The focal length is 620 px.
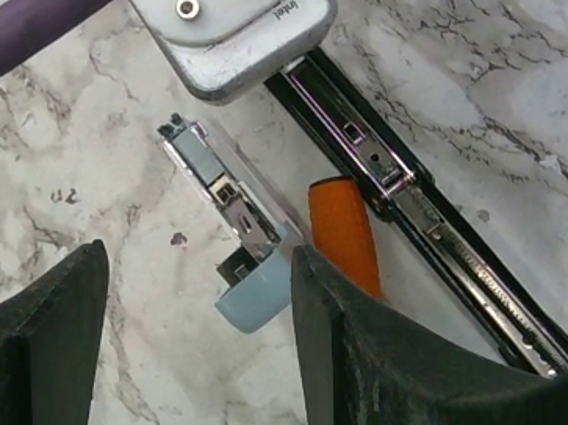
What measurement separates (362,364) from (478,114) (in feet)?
0.804

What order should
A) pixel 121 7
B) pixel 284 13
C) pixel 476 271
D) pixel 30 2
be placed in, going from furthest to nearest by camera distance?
pixel 121 7, pixel 476 271, pixel 284 13, pixel 30 2

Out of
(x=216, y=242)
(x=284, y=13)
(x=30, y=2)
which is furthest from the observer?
(x=216, y=242)

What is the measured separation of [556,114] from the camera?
292 mm

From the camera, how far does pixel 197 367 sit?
31.7 cm

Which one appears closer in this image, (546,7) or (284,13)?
(284,13)

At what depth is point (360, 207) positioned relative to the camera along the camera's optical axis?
11.36 inches

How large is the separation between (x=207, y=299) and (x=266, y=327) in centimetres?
3.6

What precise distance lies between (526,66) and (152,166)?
0.202 m

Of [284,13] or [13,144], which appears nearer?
[284,13]

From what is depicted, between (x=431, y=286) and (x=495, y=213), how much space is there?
44 millimetres

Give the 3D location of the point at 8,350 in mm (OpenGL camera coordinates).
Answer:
(-38, -19, -83)

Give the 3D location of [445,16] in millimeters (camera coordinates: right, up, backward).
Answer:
(81, 100, -317)

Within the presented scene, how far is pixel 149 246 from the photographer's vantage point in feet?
1.114

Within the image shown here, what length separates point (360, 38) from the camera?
1.076ft

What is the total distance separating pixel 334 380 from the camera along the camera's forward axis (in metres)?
0.094

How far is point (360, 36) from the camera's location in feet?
1.077

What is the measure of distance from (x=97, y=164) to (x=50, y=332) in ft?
0.907

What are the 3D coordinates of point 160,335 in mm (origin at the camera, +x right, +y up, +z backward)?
(-66, -66, -326)

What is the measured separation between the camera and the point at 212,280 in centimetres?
32.4

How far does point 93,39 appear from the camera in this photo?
0.383 m

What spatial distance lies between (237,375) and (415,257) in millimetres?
105

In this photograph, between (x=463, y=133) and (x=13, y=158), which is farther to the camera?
(x=13, y=158)
